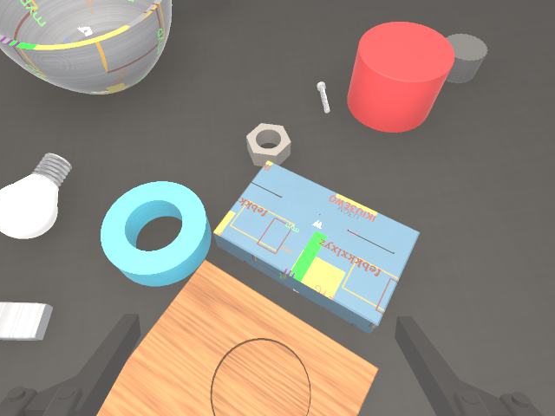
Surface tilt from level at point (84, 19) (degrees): 56
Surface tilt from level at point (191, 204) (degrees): 0
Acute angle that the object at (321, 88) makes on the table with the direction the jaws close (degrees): 84
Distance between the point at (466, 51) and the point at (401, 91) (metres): 0.087
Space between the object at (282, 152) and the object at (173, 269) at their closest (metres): 0.047
